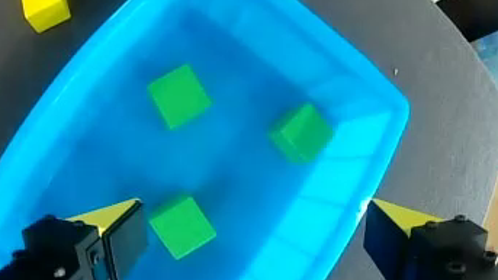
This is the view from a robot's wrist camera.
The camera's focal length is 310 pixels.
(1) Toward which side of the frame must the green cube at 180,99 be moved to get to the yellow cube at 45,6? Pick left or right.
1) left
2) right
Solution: 1
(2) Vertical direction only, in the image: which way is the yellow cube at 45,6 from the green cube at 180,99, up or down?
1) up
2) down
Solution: 1
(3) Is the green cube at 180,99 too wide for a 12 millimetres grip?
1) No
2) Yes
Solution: 2
